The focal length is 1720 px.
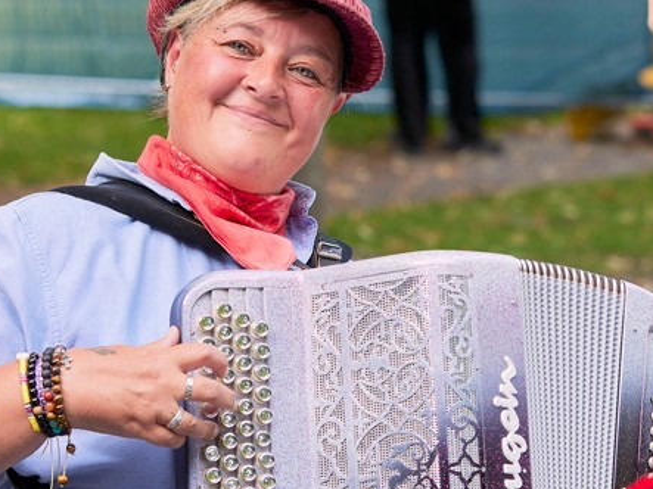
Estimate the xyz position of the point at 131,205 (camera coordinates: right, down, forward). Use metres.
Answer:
(-0.26, -0.05, 2.30)

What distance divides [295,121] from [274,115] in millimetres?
36

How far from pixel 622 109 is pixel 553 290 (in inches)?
418

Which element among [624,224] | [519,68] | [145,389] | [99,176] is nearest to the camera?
[145,389]

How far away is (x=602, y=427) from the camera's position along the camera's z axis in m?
2.21

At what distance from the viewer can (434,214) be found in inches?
353

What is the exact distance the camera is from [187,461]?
205 cm

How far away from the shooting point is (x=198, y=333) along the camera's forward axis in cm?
204

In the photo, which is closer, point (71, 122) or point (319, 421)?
point (319, 421)

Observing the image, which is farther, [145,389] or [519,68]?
[519,68]

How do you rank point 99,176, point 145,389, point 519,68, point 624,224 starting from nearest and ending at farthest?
point 145,389
point 99,176
point 624,224
point 519,68

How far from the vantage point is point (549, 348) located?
2.20 m

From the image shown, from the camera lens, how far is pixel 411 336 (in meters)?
2.13

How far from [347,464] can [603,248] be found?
20.2ft

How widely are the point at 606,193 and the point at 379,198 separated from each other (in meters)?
1.27

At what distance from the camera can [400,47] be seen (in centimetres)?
1111

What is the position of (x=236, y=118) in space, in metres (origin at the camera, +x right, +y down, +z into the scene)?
(-0.12, -0.17, 2.37)

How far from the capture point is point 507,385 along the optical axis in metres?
2.15

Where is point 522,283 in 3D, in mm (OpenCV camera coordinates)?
(248, 49, 2185)

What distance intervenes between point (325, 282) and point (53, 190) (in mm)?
431

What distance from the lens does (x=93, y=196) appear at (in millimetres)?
2296

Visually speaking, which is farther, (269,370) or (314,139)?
(314,139)

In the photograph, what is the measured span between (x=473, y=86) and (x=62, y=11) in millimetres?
4263
